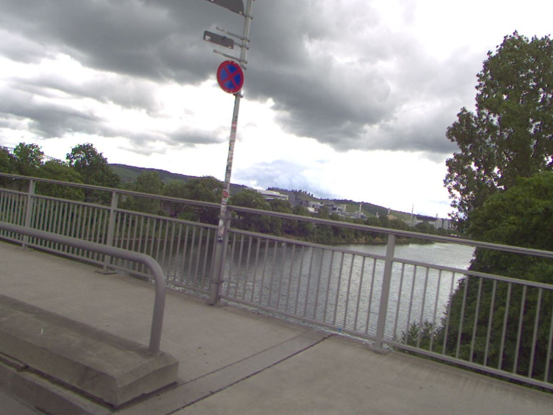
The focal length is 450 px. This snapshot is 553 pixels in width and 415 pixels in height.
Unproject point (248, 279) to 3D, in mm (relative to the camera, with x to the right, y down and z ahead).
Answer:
(-370, 903, 5892)

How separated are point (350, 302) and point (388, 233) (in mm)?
861

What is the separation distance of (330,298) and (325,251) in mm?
534

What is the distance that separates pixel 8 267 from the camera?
6.95 m

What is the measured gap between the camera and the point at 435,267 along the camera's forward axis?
474 centimetres

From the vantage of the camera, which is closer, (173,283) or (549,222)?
(173,283)

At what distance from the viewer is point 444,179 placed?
3728cm

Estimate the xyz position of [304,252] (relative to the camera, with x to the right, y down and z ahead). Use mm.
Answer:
(346, 527, 5441)

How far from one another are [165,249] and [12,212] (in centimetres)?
390

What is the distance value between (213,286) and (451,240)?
10.3 ft

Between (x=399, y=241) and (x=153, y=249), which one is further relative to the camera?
(x=153, y=249)

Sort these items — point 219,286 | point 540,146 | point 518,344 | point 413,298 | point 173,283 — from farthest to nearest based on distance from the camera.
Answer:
point 540,146 → point 518,344 → point 173,283 → point 219,286 → point 413,298

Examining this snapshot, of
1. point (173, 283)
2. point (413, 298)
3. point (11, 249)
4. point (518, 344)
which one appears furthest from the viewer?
point (518, 344)

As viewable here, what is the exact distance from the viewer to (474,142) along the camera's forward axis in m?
40.8

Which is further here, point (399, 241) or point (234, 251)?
point (234, 251)

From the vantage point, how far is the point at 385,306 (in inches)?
194

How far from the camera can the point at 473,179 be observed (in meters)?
34.7

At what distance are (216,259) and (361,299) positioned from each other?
2.08 m

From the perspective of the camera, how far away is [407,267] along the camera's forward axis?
4905 millimetres

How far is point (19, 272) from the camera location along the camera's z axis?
6.71 meters

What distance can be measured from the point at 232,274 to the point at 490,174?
37619 mm

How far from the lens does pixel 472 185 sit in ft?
113

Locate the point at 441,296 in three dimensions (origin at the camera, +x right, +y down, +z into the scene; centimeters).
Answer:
(172, 88, 468)
